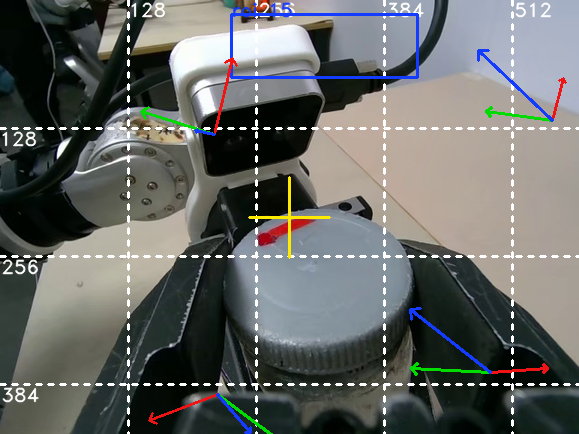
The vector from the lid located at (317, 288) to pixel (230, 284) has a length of 2 cm.
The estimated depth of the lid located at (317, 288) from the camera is 8 cm.
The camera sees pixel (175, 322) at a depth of 6 cm.
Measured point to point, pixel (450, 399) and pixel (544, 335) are 2 cm apart.
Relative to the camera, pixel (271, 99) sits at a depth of 11 cm.
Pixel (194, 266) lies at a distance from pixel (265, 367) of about 3 cm.
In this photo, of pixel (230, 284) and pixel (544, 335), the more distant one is pixel (230, 284).
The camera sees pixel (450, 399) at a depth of 7 cm.
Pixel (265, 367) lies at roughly 8 cm from the camera.
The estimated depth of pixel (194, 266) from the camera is 8 cm.
